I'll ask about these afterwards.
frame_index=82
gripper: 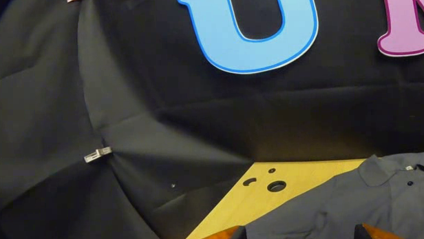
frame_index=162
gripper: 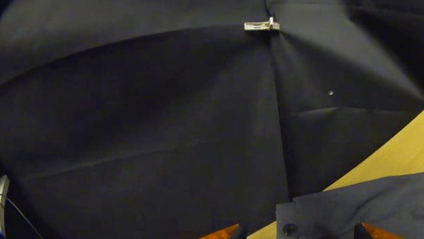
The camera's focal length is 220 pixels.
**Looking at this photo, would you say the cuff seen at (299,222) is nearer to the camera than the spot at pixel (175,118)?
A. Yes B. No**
A. Yes

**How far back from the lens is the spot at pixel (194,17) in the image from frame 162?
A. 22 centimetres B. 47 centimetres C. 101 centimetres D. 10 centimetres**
B. 47 centimetres

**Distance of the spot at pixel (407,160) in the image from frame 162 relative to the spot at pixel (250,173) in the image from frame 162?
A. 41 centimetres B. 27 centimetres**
A. 41 centimetres

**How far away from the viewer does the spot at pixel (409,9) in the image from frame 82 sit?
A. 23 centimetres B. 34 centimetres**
A. 23 centimetres

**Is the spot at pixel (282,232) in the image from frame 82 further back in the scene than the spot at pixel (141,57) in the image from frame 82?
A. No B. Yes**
A. No

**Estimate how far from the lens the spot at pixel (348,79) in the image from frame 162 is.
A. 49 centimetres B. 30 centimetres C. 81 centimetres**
A. 49 centimetres

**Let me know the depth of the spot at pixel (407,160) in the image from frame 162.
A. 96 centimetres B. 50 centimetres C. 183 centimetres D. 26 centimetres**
D. 26 centimetres

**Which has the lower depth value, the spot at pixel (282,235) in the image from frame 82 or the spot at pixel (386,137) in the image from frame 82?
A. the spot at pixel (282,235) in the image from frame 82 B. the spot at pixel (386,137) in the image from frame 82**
A. the spot at pixel (282,235) in the image from frame 82

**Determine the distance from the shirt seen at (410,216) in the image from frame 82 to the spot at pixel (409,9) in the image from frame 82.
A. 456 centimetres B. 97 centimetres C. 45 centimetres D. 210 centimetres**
C. 45 centimetres

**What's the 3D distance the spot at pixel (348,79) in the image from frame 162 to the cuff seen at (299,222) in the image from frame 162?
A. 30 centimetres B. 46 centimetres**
B. 46 centimetres

